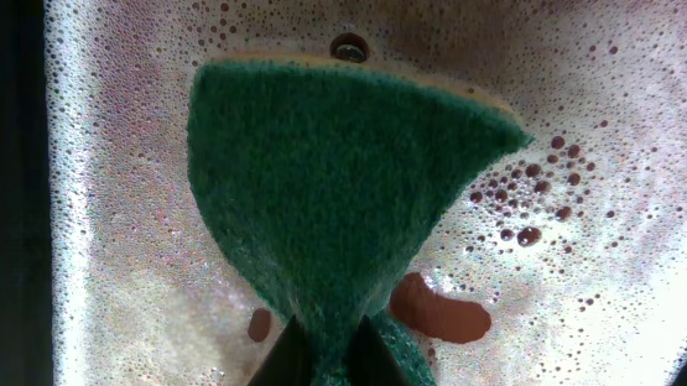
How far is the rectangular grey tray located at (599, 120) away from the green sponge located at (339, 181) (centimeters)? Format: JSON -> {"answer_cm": 6.2}
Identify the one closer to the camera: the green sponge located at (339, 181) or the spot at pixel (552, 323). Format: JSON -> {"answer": "green sponge located at (339, 181)"}
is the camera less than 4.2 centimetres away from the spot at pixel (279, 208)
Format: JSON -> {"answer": false}
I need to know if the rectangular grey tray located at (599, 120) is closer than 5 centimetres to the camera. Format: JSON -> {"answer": false}
